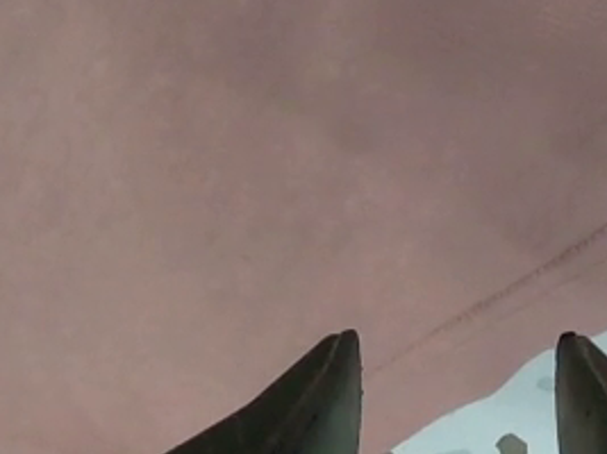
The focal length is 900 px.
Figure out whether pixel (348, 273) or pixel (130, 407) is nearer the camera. Pixel (348, 273).
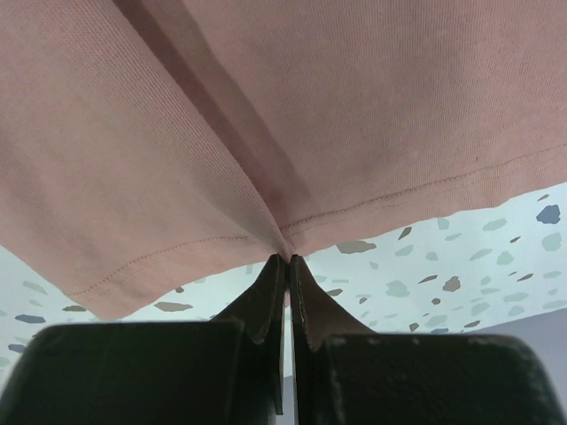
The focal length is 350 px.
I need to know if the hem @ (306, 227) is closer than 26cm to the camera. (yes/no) Yes.
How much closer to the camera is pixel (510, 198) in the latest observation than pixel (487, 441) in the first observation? 6.9cm.
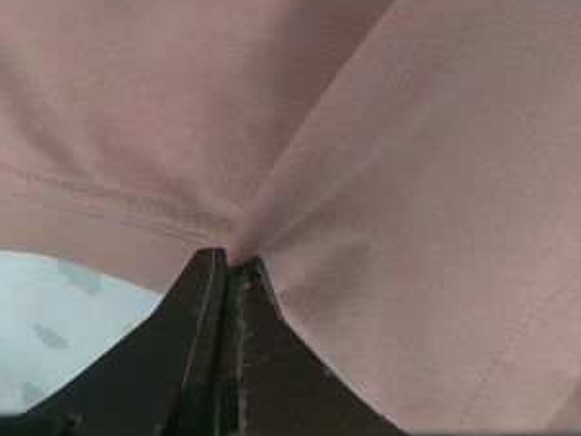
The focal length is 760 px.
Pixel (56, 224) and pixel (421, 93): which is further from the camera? Pixel (56, 224).
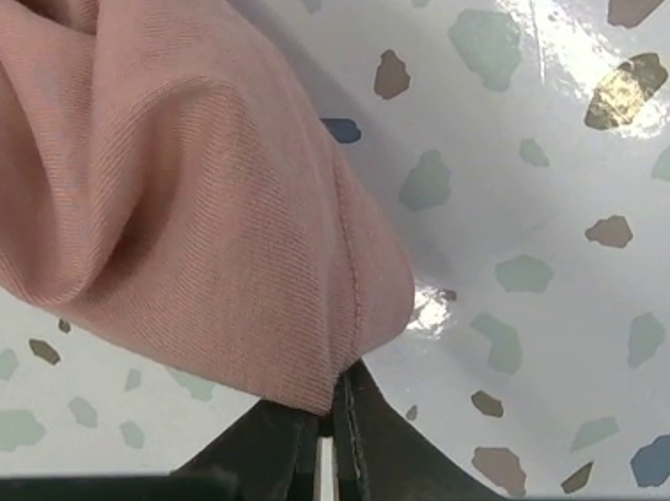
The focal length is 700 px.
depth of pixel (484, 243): 17.9cm.
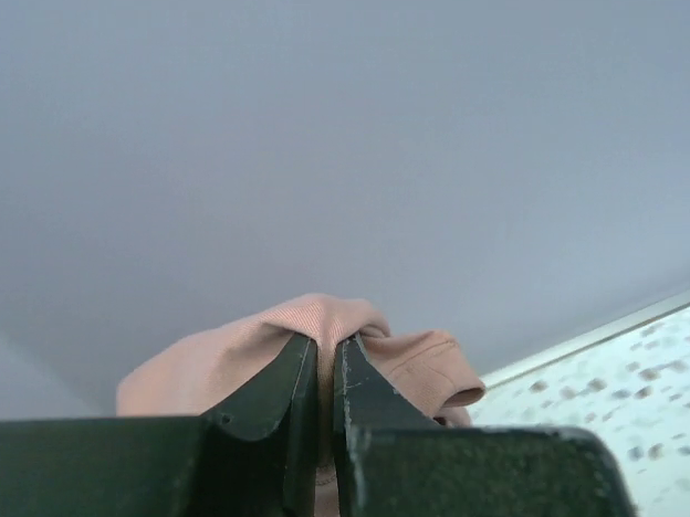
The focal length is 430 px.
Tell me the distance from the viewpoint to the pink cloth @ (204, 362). 13.4cm.
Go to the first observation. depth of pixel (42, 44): 17.0cm.
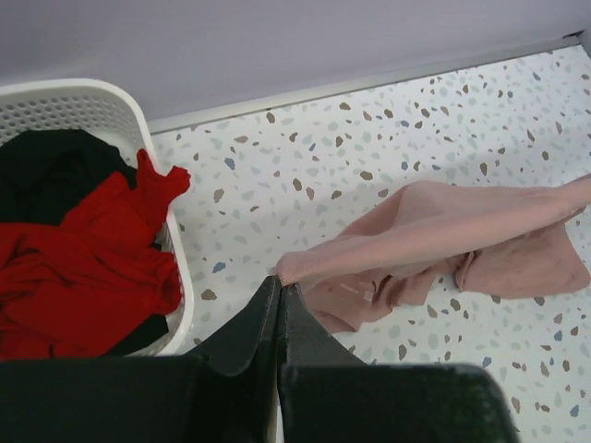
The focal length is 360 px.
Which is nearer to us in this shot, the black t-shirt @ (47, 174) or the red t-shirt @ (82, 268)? The red t-shirt.
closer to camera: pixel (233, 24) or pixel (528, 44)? Pixel (233, 24).
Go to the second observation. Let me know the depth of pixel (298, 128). 13.0cm.
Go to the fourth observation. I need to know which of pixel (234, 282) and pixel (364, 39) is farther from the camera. Pixel (364, 39).
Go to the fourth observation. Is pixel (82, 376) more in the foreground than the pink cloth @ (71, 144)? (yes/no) No.
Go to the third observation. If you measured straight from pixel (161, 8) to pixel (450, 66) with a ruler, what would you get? 6.5cm.
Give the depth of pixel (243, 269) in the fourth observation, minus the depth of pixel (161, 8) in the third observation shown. -5.2cm.
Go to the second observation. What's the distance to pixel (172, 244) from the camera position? 17.2cm.
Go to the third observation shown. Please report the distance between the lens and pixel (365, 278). 18.8cm.
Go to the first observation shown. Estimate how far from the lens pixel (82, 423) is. 25.0cm.
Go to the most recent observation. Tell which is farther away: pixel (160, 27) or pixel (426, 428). Pixel (160, 27).
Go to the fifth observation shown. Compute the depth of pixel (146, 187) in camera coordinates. 38.3cm.
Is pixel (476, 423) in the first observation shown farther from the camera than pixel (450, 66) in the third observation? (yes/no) Yes.
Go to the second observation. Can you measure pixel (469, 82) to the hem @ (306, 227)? 9.0cm.
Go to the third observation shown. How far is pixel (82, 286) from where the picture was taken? 21.8cm.
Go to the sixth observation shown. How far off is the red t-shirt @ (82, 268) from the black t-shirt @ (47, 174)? 13.8cm.
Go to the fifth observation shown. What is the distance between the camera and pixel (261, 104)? 36.1cm.
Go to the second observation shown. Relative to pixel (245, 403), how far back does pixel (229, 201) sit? 9.8cm.
